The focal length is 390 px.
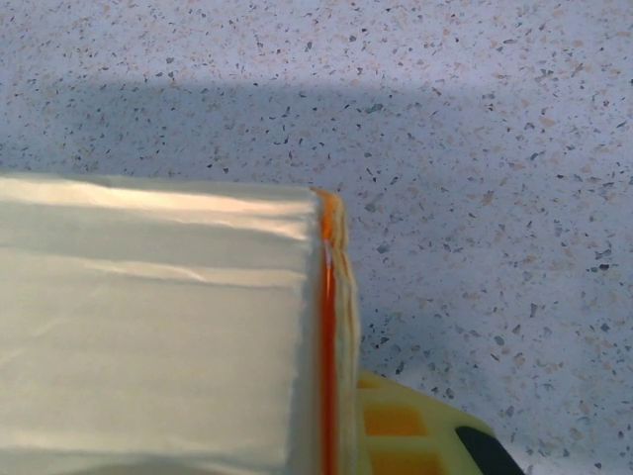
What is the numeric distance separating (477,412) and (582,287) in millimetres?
55

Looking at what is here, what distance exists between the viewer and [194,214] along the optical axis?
0.472 ft

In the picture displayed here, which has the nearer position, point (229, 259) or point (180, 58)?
point (229, 259)

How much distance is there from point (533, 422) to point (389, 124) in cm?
12.0

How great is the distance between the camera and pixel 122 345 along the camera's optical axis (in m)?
0.12

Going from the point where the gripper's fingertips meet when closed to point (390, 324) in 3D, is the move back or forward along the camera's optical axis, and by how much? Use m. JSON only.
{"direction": "forward", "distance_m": 0.047}

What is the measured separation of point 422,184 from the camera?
5.94 inches

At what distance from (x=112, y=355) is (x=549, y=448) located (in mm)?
138

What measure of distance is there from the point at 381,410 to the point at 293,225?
80mm

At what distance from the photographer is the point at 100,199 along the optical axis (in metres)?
0.15

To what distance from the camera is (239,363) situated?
110 millimetres

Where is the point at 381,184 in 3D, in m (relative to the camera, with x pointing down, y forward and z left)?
(-0.023, 0.154, -0.025)

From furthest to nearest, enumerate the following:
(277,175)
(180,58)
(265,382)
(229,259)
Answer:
(180,58), (277,175), (229,259), (265,382)

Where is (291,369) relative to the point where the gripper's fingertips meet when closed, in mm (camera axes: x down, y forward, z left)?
(2, 17, 9)

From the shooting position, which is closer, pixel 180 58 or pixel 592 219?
pixel 592 219

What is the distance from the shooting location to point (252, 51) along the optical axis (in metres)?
0.18

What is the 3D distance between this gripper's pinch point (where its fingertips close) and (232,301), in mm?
44

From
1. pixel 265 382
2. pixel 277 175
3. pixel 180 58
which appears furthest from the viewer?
pixel 180 58

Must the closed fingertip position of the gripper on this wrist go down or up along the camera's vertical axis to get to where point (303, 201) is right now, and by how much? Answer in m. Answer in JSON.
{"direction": "up", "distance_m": 0.050}

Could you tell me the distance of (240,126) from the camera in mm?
175

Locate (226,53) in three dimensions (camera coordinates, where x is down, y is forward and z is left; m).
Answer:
(-0.091, 0.188, 0.045)

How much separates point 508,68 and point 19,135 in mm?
240

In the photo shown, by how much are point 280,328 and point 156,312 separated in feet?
0.13

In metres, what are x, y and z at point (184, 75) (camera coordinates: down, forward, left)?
(-0.082, 0.190, 0.066)

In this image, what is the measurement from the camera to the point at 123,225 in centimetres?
14.3

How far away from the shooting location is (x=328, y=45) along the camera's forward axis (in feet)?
0.58
